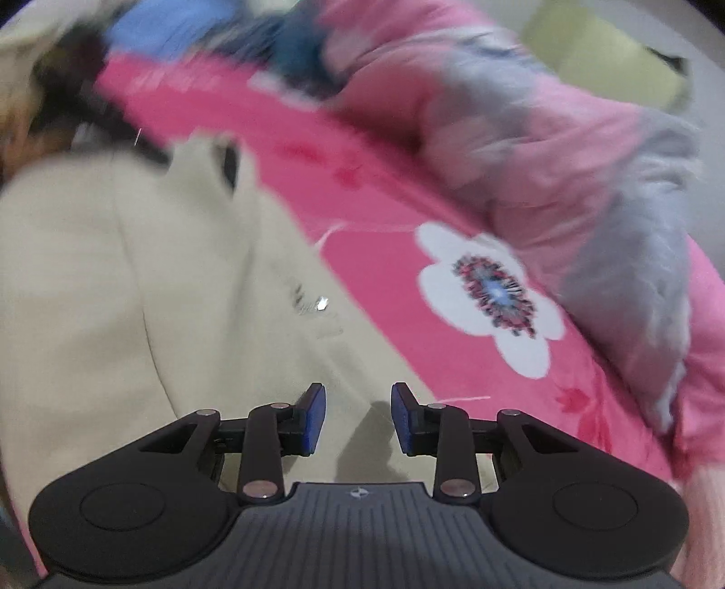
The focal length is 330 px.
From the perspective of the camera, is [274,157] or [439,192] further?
[439,192]

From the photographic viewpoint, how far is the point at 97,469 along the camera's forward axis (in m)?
0.050

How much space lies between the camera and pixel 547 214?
425 millimetres

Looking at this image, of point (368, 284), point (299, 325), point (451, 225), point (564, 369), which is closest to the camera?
point (299, 325)

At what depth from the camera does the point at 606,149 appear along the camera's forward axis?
34.4cm

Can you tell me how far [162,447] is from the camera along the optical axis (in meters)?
0.070

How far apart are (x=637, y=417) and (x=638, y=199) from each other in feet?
1.104

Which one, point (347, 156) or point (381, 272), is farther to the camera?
point (347, 156)

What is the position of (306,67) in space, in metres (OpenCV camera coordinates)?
(-0.111, -0.517, 0.575)

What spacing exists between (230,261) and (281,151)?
0.260 metres

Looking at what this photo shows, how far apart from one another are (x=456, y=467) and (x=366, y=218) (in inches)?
13.44

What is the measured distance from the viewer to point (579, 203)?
0.388 metres

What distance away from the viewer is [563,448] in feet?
0.213

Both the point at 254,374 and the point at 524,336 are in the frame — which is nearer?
the point at 254,374

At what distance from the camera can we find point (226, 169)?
24.6 centimetres

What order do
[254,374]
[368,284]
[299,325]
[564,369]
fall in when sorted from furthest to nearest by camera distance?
[564,369]
[368,284]
[299,325]
[254,374]

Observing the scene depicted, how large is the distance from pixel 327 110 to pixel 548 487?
662 mm

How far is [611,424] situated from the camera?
1.118 ft

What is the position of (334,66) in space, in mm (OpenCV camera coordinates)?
(-46, -461, 515)

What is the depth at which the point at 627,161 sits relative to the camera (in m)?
0.341

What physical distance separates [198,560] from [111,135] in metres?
0.282

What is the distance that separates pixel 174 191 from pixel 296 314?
0.140 meters

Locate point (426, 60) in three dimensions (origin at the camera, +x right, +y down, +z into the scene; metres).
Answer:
(0.096, -0.359, 0.378)
